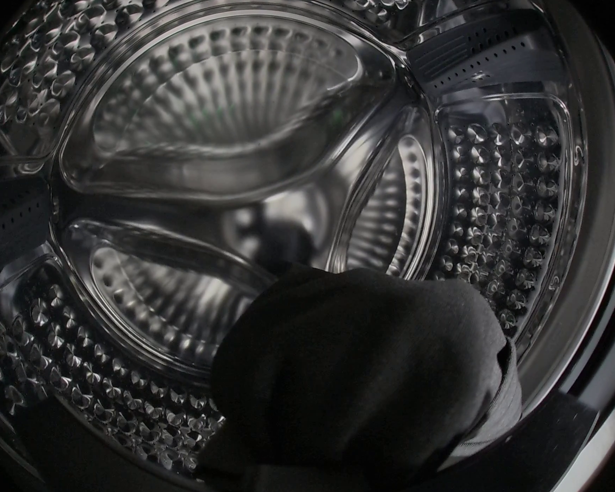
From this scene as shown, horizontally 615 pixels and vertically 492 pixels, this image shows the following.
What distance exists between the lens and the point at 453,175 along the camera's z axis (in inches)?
8.55

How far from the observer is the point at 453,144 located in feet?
0.659

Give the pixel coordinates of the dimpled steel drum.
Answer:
[230,102]

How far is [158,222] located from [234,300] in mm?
101

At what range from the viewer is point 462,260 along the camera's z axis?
225mm

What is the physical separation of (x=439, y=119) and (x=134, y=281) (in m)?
0.433

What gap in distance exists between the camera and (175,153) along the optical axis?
4.72 inches

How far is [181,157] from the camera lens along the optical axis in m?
0.122

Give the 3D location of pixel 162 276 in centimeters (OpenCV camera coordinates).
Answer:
(-14.3, 3.0, 14.8)

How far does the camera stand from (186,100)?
0.100 meters

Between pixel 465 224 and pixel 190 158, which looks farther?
pixel 465 224

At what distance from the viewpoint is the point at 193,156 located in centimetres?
12.4

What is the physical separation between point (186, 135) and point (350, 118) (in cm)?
15.1

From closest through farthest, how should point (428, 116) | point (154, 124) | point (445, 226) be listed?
point (154, 124)
point (428, 116)
point (445, 226)

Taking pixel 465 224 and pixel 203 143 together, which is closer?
pixel 203 143

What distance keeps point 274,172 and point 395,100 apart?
18.2cm

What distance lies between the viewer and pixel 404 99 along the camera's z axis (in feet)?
0.585

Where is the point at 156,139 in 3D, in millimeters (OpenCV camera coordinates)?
(-124, -90, 111)
